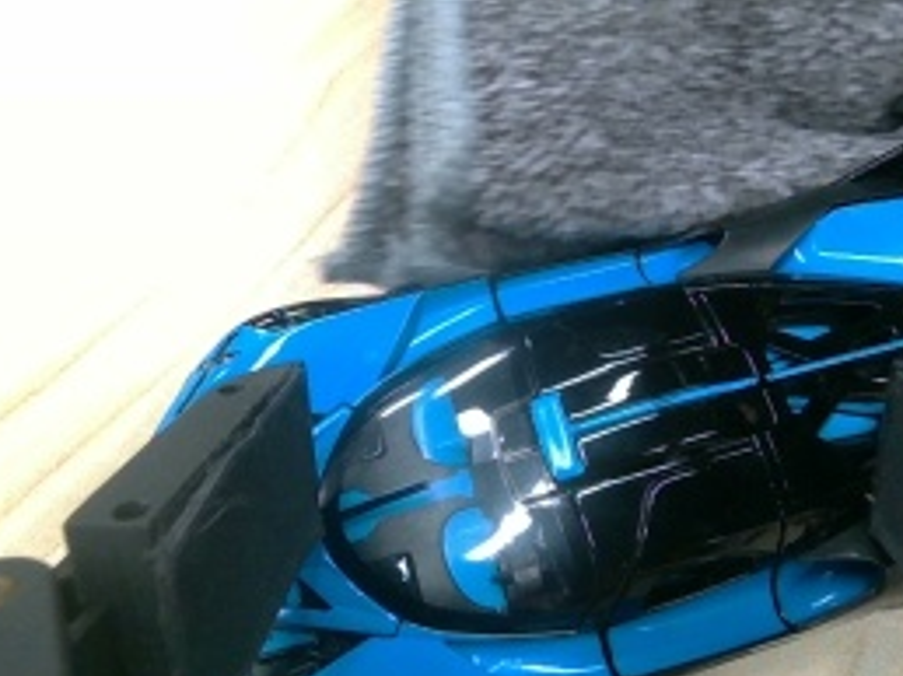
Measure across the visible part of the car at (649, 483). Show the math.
True span ~ 6.2 cm
Opposite edges: (591, 257), (697, 667)
Span in pixels = sqrt((697 - 591)**2 + (667 - 257)**2) = 423 px
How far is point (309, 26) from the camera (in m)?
0.171
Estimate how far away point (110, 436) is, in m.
0.128
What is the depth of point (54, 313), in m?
0.137
